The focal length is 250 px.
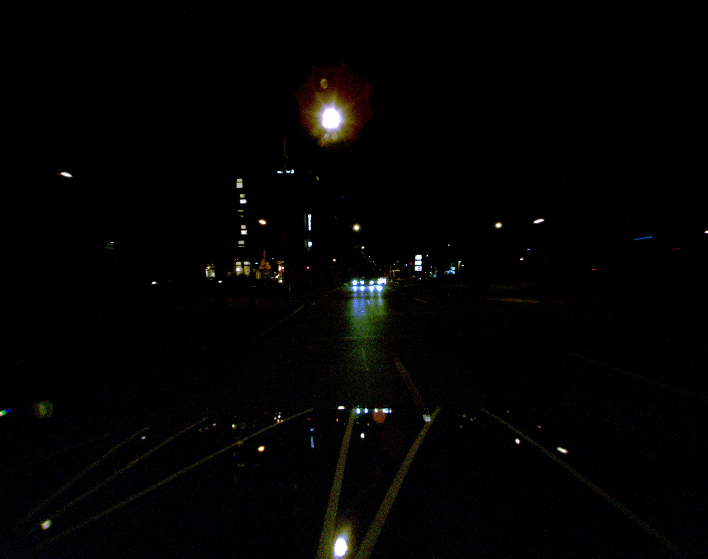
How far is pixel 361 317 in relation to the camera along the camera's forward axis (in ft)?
35.0

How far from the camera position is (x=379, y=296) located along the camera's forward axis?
802 inches

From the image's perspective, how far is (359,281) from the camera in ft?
164

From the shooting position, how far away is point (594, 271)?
3774 centimetres

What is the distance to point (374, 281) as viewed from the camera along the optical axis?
47.8 metres

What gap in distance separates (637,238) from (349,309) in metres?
10.7

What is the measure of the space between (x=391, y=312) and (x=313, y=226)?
43.9m

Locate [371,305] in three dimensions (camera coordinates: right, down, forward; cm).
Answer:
(94, 137, 1474)

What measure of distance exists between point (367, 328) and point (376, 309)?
4.83 meters

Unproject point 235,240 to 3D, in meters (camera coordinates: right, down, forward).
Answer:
(-22.08, -7.66, 45.86)

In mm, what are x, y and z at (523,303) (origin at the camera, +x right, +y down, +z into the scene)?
(8678, 1072, 12865)

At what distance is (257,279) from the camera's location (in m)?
41.8

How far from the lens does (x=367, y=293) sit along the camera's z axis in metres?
23.4

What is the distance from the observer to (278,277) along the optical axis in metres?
42.2

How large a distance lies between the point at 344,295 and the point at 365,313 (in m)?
10.6

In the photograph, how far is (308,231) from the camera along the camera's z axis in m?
46.9

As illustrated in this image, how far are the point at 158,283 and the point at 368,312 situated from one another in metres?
37.0
